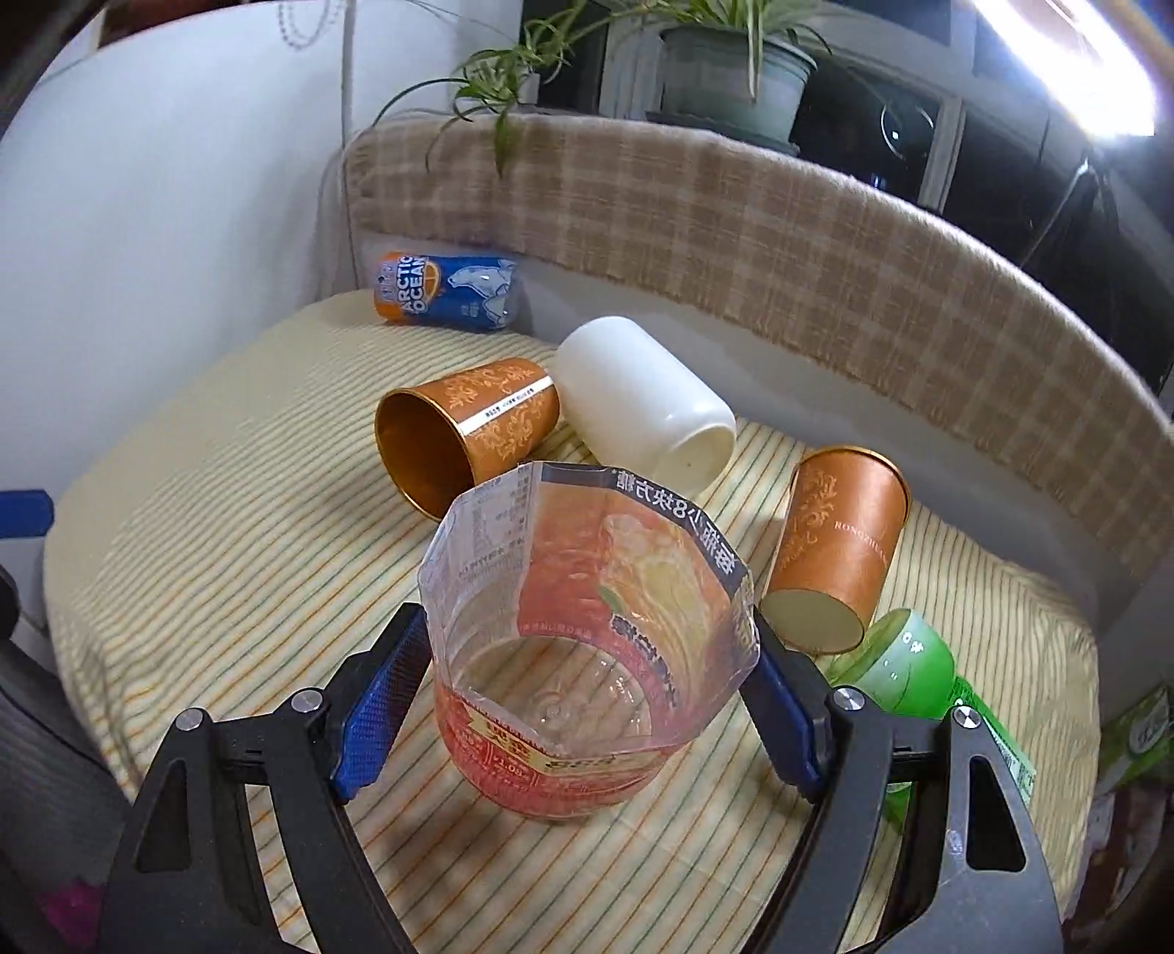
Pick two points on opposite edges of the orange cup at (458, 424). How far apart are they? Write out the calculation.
Real size ≈ 10.1 cm
Edges: (389, 474), (539, 366)
Size in pixels = √((539 - 389)² + (474 - 366)²) = 185 px
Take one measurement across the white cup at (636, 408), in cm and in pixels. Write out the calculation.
Real size ≈ 11.2 cm
Edges: (562, 343), (716, 478)
Size in pixels = √((716 - 562)² + (478 - 343)²) = 205 px
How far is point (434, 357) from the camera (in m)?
0.340
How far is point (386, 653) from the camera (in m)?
0.087
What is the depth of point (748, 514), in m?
0.251
